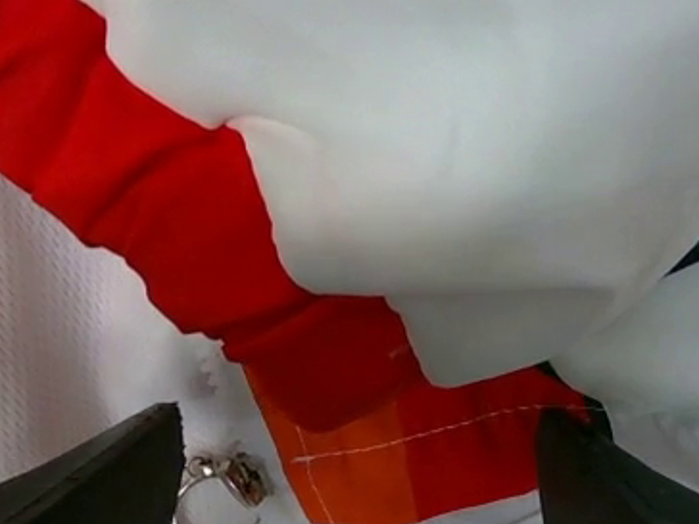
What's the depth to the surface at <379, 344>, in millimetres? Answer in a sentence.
The depth of the surface at <379, 344> is 120 mm.
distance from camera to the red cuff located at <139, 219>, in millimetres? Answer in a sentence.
The red cuff located at <139, 219> lies at roughly 111 mm from the camera.
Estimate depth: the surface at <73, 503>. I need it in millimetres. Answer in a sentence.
Along the camera's viewing axis, the surface at <73, 503> is 98 mm out.
